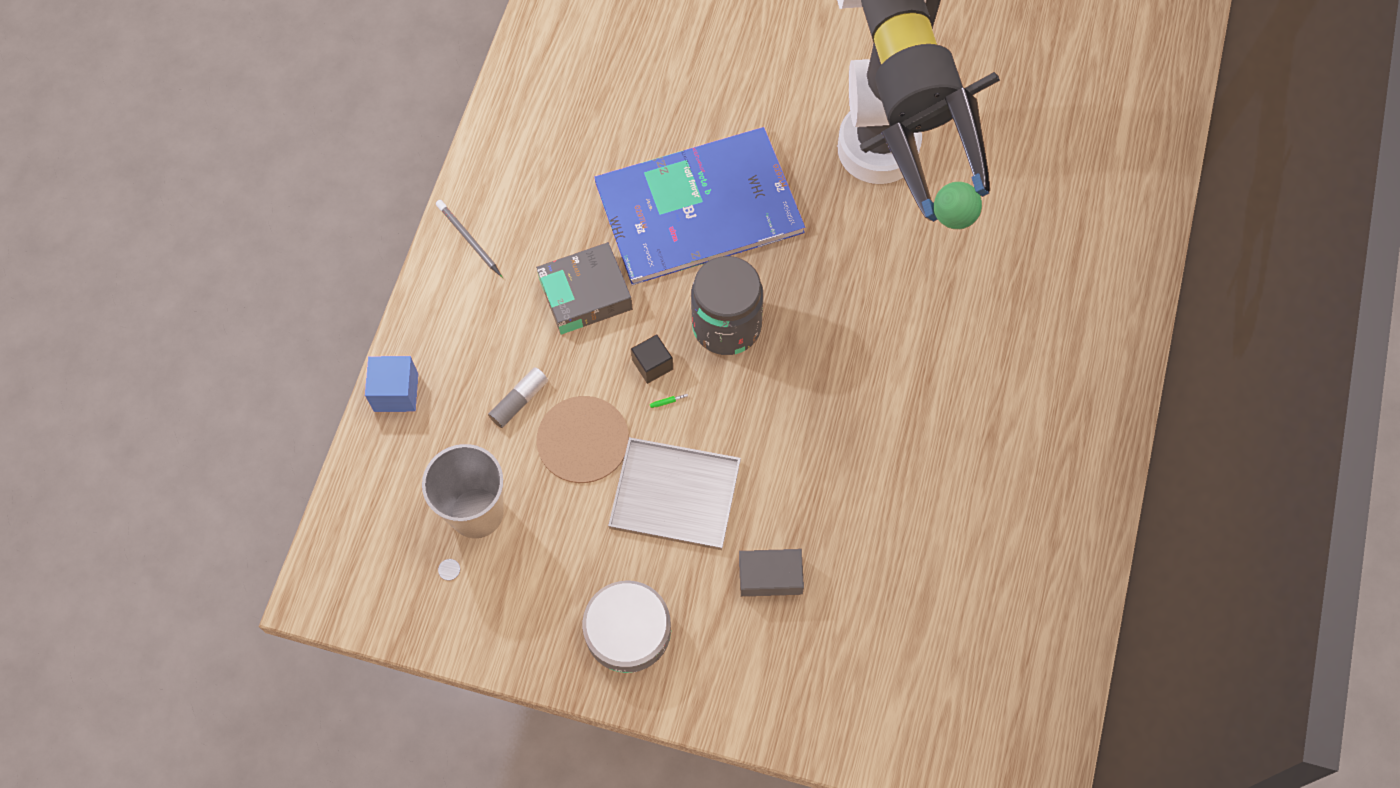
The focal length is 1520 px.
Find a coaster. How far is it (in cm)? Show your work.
Pixel: (582, 439)
Edges: (537, 439), (628, 439)
Apparent size = 628 − 537 = 91 px
Physical size ≈ 9.4 cm
Distance from the camera = focal length × physical size / apparent size = 1520 × 9.4 / 91 = 157.0 cm
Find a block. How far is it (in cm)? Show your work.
Pixel: (771, 572)
Edges: (740, 573), (802, 571)
Apparent size = √((802 − 740)² + (573 − 571)²) = 62 px
Physical size ≈ 6.1 cm
Distance from the camera = focal length × physical size / apparent size = 1520 × 6.1 / 62 = 149.5 cm
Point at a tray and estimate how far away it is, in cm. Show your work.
Pixel: (675, 493)
Edges: (619, 482), (730, 504)
Apparent size = √((730 − 619)² + (504 − 482)²) = 113 px
Physical size ≈ 11.5 cm
Distance from the camera = focal length × physical size / apparent size = 1520 × 11.5 / 113 = 154.7 cm
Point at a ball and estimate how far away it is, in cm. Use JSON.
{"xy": [957, 205], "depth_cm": 124.5}
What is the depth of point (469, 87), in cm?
247.6
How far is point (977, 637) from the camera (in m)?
1.49
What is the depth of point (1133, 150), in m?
1.71
